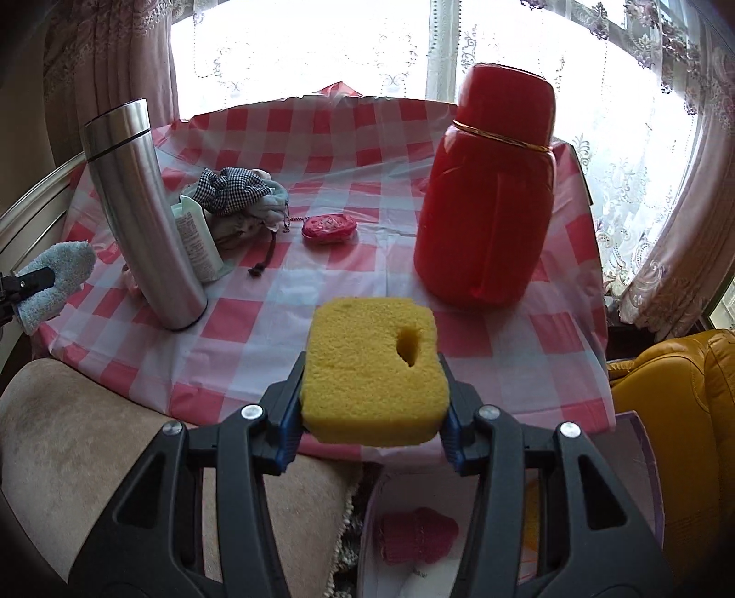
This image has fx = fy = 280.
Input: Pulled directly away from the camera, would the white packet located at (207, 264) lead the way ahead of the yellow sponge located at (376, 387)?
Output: yes
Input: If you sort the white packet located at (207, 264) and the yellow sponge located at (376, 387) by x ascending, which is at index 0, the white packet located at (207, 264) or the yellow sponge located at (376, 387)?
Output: the white packet
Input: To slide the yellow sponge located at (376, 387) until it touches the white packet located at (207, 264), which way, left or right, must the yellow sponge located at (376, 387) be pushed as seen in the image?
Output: left
